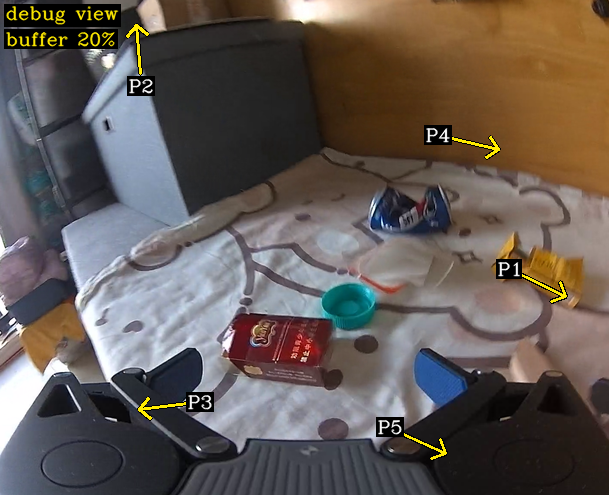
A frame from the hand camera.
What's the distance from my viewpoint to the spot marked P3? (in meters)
About 0.068 metres

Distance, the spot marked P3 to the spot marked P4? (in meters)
About 0.586 metres

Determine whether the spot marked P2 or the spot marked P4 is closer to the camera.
The spot marked P4

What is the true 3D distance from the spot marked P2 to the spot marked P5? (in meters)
About 1.004 metres

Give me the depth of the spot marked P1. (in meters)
About 0.225 metres

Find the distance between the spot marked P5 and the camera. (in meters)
About 0.051 metres

